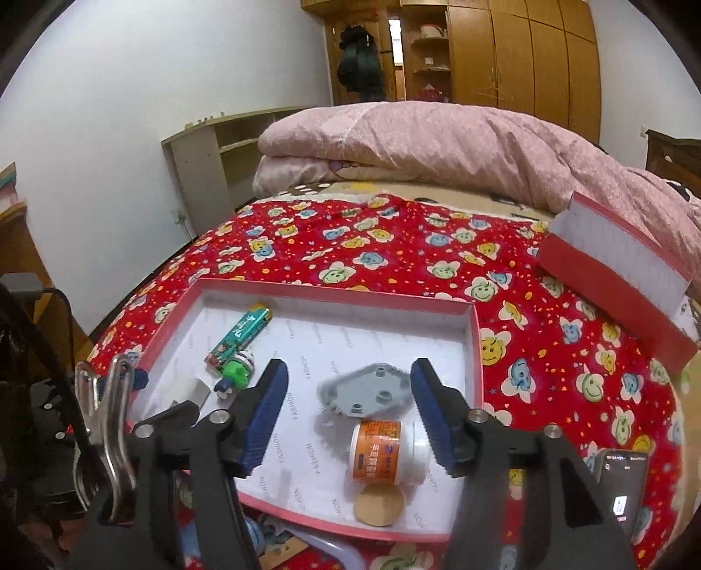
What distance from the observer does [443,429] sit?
76 millimetres

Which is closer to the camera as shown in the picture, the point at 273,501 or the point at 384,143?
the point at 273,501

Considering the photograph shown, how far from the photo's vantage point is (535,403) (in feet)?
0.537

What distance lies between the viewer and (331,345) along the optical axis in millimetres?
227

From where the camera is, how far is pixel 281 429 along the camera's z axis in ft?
0.581

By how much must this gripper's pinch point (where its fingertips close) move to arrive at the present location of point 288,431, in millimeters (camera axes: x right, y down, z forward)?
(-48, 63, 47)

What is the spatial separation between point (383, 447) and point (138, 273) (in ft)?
4.890

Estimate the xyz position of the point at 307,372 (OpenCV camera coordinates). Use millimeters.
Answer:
(-36, 62, 211)

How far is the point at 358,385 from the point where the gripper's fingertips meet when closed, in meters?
0.053

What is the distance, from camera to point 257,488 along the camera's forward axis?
145mm

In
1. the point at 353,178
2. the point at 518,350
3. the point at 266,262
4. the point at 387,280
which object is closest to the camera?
the point at 518,350

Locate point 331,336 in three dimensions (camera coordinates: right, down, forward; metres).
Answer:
(-0.017, 0.036, 0.233)

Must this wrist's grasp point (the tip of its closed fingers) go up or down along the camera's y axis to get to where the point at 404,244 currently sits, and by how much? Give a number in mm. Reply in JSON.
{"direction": "up", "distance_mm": 104}

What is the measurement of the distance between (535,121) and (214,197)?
4.651 ft

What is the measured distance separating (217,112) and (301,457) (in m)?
1.902

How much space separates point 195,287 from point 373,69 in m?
2.972

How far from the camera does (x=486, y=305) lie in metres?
0.240

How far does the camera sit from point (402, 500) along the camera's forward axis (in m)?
0.126

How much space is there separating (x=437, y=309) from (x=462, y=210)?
0.310m

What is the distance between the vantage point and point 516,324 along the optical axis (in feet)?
0.697

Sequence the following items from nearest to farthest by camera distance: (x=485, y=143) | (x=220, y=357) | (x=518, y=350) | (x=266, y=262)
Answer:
(x=518, y=350) < (x=220, y=357) < (x=266, y=262) < (x=485, y=143)

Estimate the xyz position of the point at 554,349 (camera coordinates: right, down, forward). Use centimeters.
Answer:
(18.7, 5.0, 19.3)

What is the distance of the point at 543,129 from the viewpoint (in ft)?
1.570

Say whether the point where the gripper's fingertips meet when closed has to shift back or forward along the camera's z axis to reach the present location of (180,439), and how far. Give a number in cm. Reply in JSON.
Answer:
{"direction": "back", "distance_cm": 6.5}

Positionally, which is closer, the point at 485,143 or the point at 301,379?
the point at 301,379

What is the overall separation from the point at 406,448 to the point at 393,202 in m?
0.404

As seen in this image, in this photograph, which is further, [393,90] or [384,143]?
[393,90]
